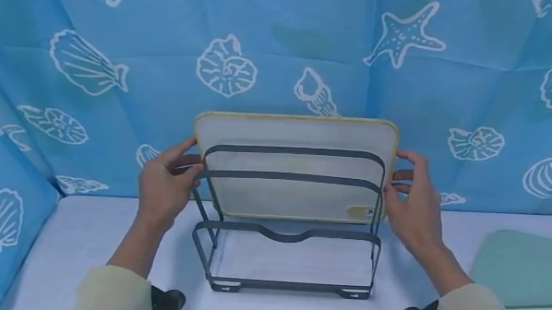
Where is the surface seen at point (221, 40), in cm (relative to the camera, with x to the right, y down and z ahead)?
(-6.2, -14.6, 57.3)

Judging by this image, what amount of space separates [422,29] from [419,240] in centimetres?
26.9

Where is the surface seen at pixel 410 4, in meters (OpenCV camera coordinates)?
(0.148, -0.180, 0.515)

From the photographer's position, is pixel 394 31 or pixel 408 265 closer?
pixel 394 31

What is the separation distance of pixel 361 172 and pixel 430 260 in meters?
0.185

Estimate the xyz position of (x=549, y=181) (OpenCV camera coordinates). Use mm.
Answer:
(423, 42, 664)

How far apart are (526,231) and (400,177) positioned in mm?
265

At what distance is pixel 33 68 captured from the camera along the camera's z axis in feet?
2.105

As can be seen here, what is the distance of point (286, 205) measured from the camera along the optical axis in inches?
26.81

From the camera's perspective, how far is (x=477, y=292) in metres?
0.429

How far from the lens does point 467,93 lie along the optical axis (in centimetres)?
57.4

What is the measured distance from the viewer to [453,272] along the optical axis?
1.544ft

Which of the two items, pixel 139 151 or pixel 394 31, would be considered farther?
pixel 139 151

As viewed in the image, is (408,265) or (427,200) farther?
(408,265)

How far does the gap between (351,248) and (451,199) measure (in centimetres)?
18.8

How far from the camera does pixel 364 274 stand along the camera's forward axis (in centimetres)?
68.9

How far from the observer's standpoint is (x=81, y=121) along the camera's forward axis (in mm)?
689

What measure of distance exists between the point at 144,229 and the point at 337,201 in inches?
10.64

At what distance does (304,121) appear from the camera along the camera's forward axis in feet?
1.875

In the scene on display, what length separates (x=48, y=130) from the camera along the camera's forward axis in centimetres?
71.6

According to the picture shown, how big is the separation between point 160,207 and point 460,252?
45.0 cm
